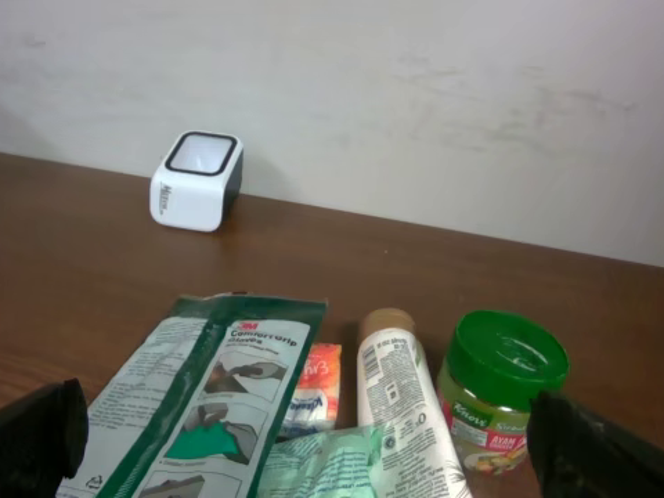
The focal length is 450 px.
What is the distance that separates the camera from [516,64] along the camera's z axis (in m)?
0.53

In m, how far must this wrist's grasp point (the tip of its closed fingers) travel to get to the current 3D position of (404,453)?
0.19

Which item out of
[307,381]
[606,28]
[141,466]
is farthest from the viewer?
[606,28]

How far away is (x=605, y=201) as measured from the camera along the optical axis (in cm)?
58.1

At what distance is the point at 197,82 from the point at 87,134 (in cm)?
20.6

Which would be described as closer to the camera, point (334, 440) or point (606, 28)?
point (334, 440)

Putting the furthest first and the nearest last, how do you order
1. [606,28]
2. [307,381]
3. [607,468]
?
[606,28]
[307,381]
[607,468]

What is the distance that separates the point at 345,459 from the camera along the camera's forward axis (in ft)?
0.76

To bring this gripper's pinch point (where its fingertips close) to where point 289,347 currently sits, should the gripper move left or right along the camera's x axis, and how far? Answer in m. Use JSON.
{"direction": "left", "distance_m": 0.023}

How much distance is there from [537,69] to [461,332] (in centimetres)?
38.6

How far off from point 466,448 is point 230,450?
0.14m

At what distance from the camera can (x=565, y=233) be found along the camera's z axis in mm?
607

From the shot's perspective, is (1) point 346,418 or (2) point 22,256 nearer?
(1) point 346,418

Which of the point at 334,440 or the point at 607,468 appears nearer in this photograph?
the point at 607,468

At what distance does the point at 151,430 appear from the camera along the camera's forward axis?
0.850 ft

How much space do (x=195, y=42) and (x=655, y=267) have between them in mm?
659

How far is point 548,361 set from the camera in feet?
0.87

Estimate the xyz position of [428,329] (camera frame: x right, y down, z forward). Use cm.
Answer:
(8.8, 7.5, 42.3)

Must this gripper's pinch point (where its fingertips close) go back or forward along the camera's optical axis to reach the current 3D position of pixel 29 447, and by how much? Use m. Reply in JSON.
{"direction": "back", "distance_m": 0.019}

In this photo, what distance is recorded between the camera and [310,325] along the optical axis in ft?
1.14

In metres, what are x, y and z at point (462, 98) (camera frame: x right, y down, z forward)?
(0.155, -0.180, 0.551)

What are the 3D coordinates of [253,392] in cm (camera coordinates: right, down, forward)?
(-4.9, 8.8, 27.4)

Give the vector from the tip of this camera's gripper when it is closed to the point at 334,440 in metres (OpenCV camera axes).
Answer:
(0.009, 0.070, 0.150)

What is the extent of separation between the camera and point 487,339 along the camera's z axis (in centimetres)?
27.6

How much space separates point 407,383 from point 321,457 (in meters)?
0.07

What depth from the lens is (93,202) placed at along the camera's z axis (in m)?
0.57

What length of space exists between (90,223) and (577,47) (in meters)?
0.59
